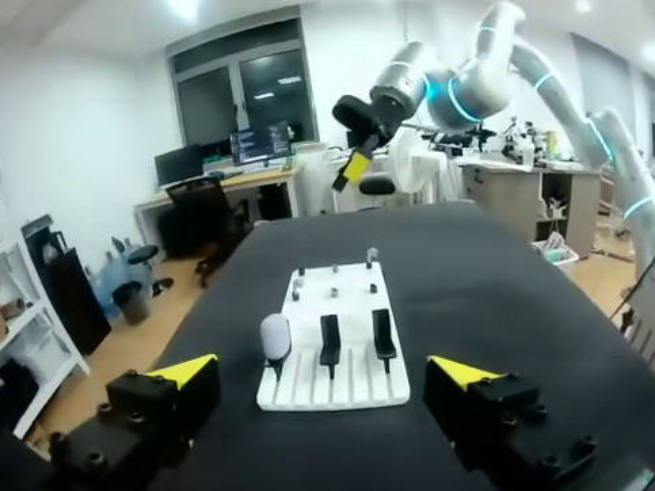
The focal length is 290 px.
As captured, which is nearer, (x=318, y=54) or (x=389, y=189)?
(x=389, y=189)

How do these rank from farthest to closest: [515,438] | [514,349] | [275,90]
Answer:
[275,90] → [514,349] → [515,438]

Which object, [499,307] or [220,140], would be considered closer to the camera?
[499,307]

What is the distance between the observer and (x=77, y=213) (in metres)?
1.629

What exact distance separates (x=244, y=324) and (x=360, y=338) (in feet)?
0.579

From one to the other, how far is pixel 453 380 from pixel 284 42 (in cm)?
339.8

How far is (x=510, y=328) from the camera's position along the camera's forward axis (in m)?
0.299

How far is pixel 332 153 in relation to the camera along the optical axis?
8.098ft

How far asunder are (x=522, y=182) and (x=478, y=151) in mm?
475

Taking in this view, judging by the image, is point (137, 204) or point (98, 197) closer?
point (98, 197)

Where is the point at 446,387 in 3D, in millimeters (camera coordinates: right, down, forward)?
(43, 51, 87)

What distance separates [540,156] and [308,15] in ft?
8.536

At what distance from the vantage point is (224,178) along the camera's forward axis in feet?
8.300

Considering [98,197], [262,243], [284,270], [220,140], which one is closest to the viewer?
[284,270]

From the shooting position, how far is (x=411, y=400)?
0.790 feet

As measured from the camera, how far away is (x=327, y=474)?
0.181 metres

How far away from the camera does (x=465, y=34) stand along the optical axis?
213.1 cm

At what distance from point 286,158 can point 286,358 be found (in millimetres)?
2495

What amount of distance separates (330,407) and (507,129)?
2.878 m

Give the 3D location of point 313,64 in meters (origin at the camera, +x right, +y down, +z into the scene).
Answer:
(-0.130, -1.887, 2.541)

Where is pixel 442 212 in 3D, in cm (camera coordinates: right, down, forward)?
(32.2, -9.4, 75.0)

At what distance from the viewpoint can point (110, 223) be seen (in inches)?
79.66

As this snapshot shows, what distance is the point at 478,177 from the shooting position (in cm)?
161.5
